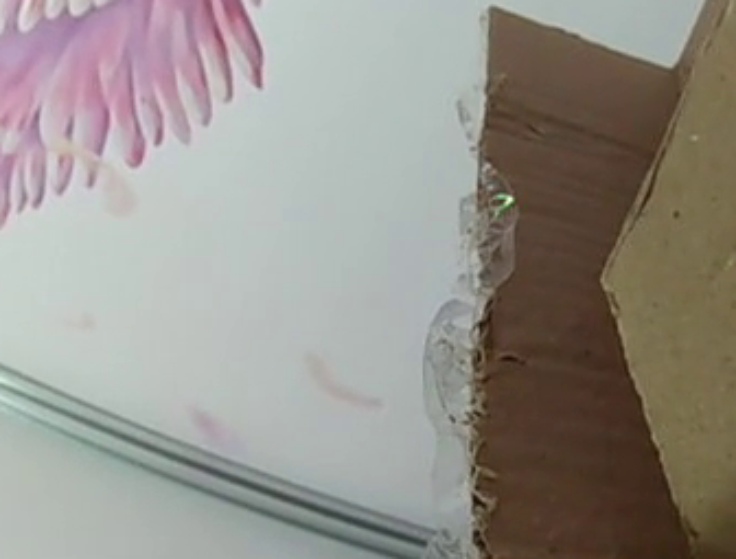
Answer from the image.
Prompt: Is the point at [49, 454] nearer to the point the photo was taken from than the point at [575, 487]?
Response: Nope.

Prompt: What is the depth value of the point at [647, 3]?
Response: Estimated at 45.6 centimetres.

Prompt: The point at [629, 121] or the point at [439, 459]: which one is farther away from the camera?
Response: It would be the point at [439, 459].

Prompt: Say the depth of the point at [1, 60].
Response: Looks like 60.1 centimetres.

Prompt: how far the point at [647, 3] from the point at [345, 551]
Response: 61.2 centimetres or so.

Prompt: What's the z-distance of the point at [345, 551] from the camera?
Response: The camera is 87.8 centimetres from the point at [345, 551].

